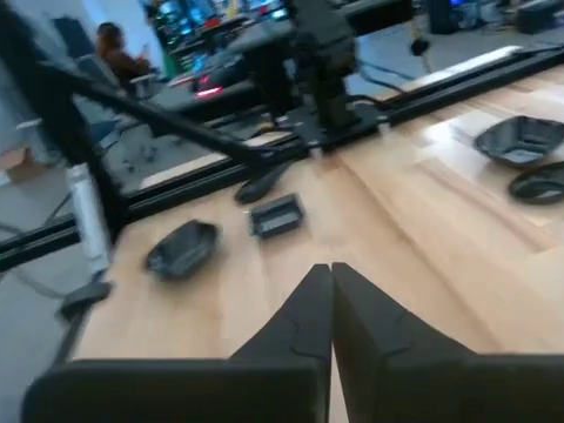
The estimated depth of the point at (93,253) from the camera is 49.6 centimeters.
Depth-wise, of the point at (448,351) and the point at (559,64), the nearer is the point at (448,351).
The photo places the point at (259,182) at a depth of 52.2 centimeters.
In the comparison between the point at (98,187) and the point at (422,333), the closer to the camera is the point at (422,333).
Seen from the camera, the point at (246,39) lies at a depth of 91.4 centimeters.
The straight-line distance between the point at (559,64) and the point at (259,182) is 50.2 centimeters.
